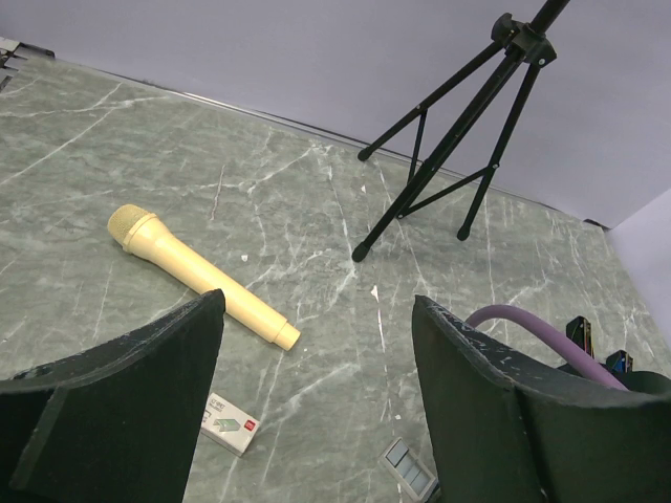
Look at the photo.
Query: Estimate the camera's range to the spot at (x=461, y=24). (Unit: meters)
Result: Its depth is about 0.591 meters.
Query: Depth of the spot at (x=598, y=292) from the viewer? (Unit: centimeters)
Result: Depth: 75.6 centimeters.
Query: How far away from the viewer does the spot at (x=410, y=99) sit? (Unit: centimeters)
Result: The spot at (x=410, y=99) sits about 68.9 centimeters away.
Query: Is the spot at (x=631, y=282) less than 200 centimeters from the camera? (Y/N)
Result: Y.
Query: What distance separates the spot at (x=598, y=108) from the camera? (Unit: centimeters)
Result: I'd estimate 70.7 centimeters.
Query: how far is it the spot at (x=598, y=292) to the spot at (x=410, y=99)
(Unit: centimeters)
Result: Roughly 49.7 centimeters.
